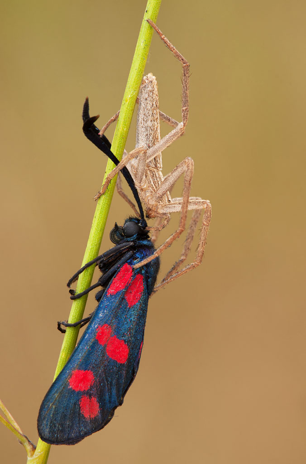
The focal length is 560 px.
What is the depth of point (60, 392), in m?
0.04
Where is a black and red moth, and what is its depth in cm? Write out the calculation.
Position in the image: (104, 332)
Endpoints: (77, 441), (86, 102)
Size in the image = sqrt((86 - 77)**2 + (441 - 102)**2) = 339 px
True size ~ 2.3 cm
Distance from the camera = focal length * true size / size in the image = 560 * 2.3 / 339 = 3.8 cm
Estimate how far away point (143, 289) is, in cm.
4.0
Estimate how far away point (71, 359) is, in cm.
3.6
